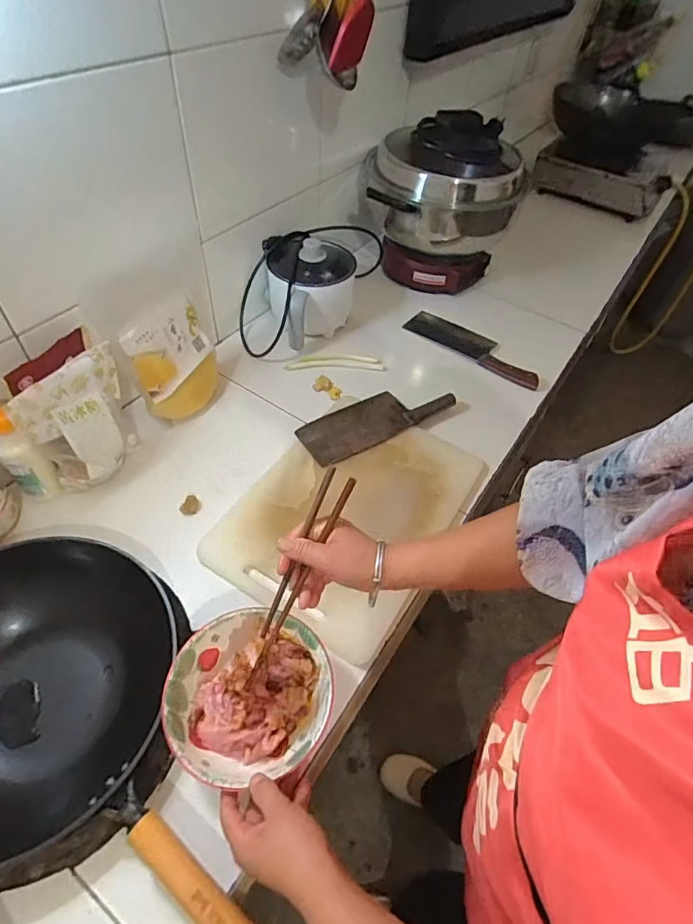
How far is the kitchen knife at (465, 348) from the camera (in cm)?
97.8
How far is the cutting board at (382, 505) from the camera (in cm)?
72.6
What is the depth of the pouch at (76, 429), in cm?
67.8
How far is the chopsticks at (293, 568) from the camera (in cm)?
48.6
